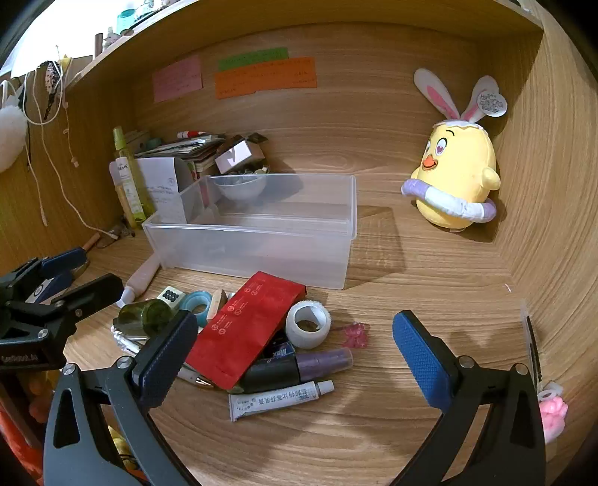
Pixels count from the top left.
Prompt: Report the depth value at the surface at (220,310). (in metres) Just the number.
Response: 0.197

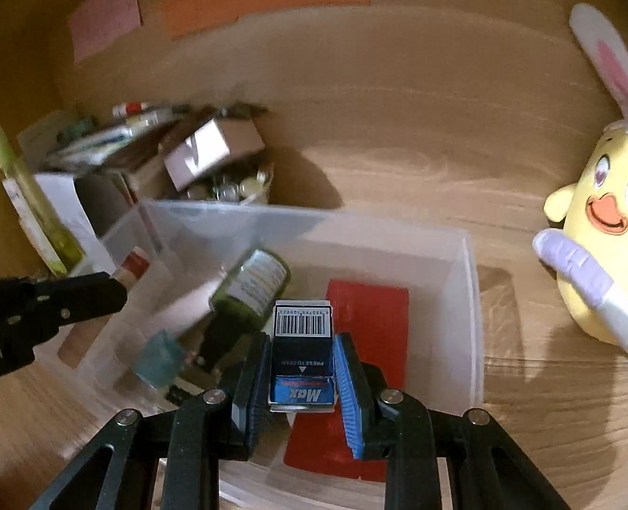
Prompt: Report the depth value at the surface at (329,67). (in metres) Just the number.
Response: 0.218

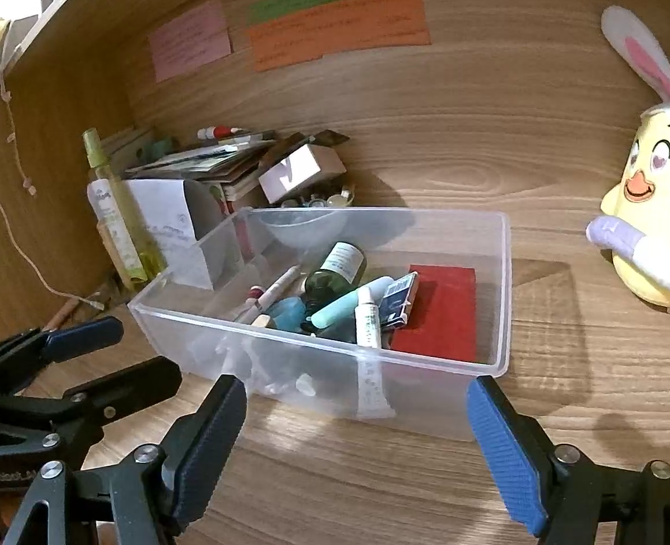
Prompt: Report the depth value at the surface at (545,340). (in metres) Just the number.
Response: 0.233

